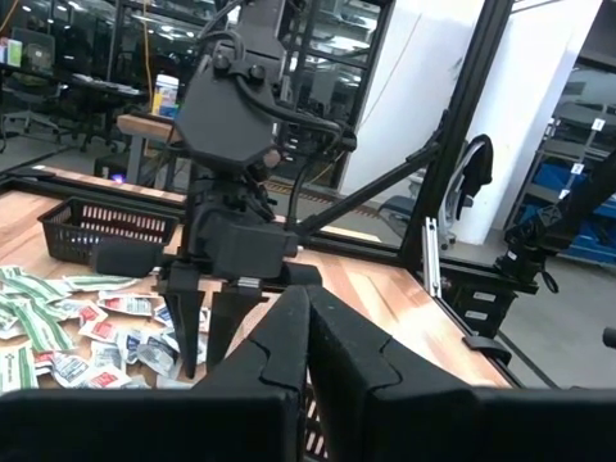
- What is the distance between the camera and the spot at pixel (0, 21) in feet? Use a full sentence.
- The spot at pixel (0, 21) appears at a camera distance of 11 ft.
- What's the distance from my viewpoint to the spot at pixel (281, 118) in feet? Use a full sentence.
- Relative to the camera, the spot at pixel (281, 118) sits at a depth of 1 ft.
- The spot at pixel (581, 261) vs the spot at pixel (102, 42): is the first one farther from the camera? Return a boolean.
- True
